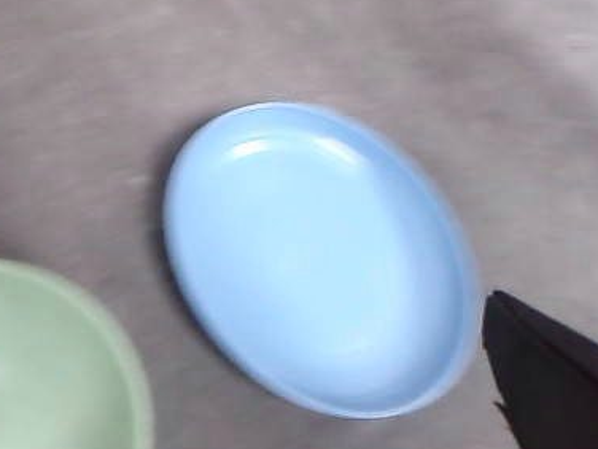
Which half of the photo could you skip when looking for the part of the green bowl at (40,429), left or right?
right
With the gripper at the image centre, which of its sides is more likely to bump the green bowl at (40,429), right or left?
left
